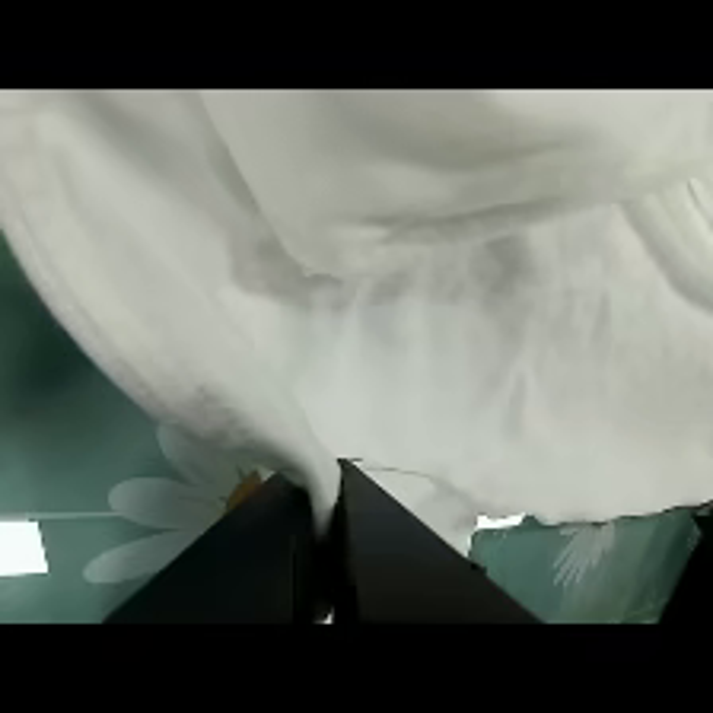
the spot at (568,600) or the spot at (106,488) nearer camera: spot at (106,488)
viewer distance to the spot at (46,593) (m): 0.185
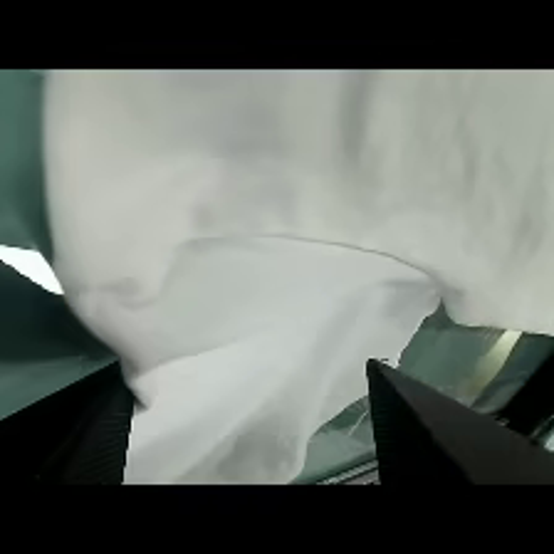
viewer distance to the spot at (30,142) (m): 0.112
